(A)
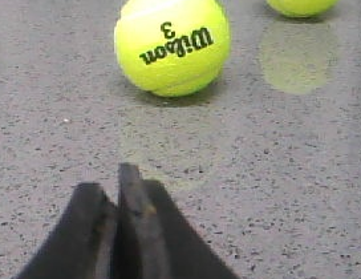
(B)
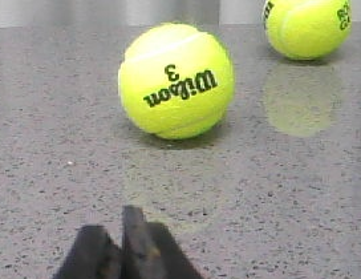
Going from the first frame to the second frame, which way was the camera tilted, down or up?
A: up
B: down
A
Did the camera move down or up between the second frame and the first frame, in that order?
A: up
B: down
B
